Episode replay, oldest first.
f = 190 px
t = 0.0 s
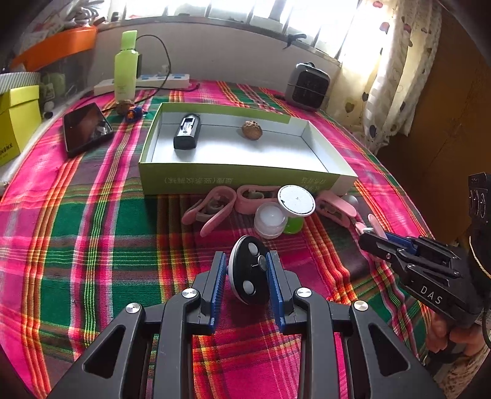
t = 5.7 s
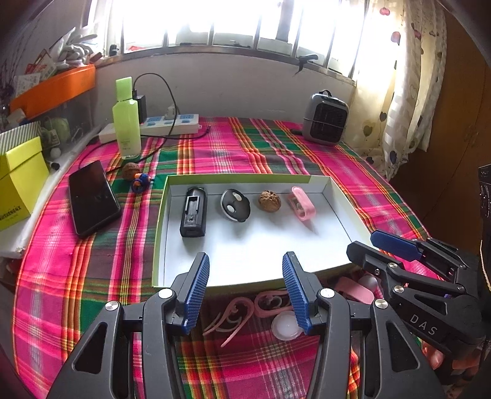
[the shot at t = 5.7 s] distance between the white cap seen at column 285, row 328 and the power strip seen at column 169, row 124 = 42.4 cm
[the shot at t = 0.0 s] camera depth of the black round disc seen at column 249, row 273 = 10.6 cm
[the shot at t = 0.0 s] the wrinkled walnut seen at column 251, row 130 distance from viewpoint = 24.4 cm
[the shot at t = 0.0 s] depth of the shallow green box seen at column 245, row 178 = 16.5 cm
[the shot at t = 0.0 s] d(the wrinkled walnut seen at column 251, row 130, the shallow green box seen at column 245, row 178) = 11.4 cm
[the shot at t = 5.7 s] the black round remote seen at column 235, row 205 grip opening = 4.1 cm
